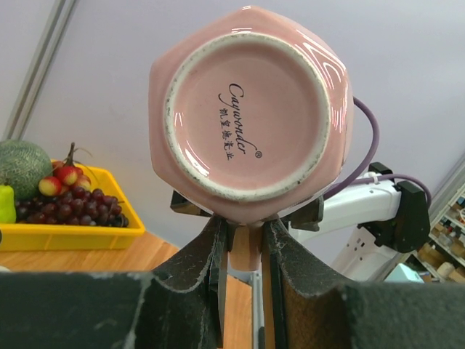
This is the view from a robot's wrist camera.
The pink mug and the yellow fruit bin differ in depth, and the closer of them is the pink mug.
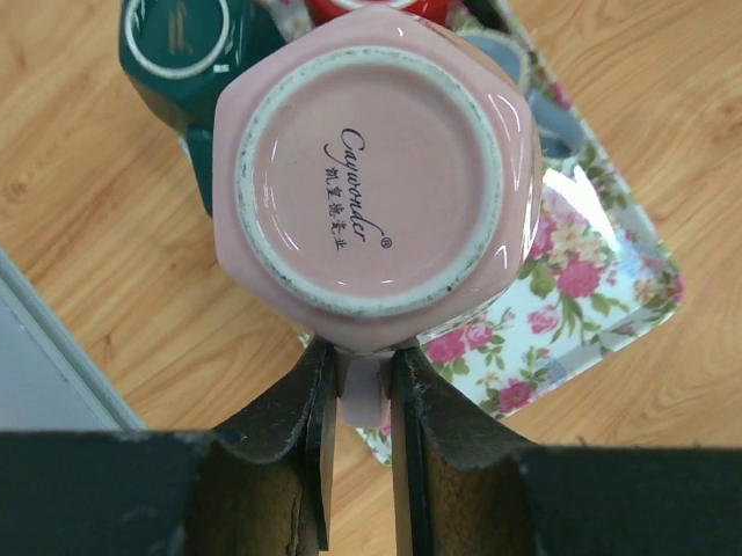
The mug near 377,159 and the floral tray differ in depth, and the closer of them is the mug.
